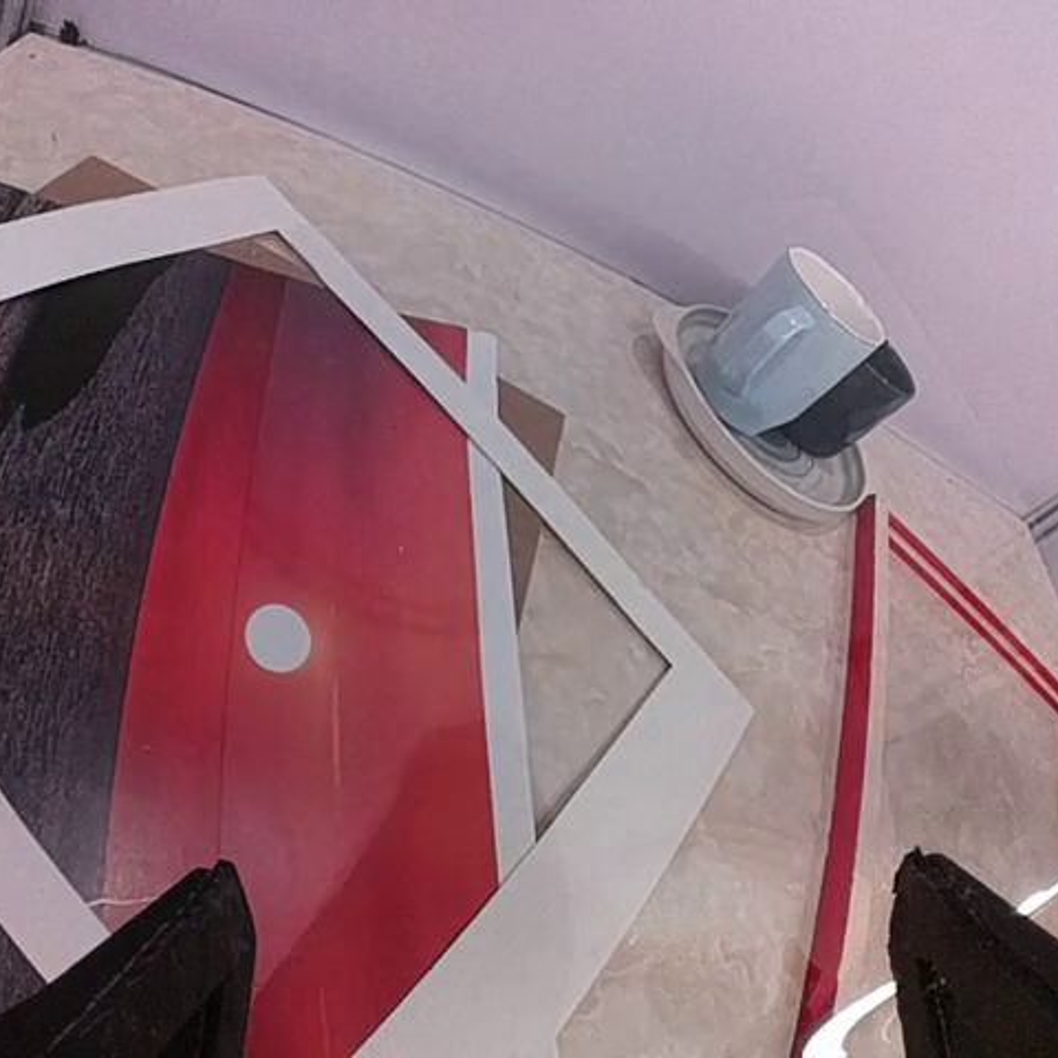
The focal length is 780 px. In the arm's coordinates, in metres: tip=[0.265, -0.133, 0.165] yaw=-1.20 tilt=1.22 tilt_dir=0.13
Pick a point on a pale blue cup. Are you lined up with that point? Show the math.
Pale blue cup: pixel (803, 329)
Going straight down, the gripper lands at: (283, 988)
Gap right in the image: about 0.202 m
Gap up in the image: about 0.338 m
Image right, in the arm's axes = (cos(yaw), sin(yaw)) = (cos(-1.20), sin(-1.20)) = (0.362, -0.932)
Image up, in the arm's axes = (-sin(yaw), cos(yaw)) = (0.932, 0.362)
Move = gap right * image right + gap up * image up = 0.202 * (0.362, -0.932) + 0.338 * (0.932, 0.362) = (0.388, -0.066) m
New position = tip + move = (0.265, -0.133) + (0.388, -0.066) = (0.653, -0.199) m
Length of the move = sqrt(0.388^2 + (-0.066)^2) = 0.394 m
Lined up (within 0.02 m)? 0.394 >= 0.02, so no
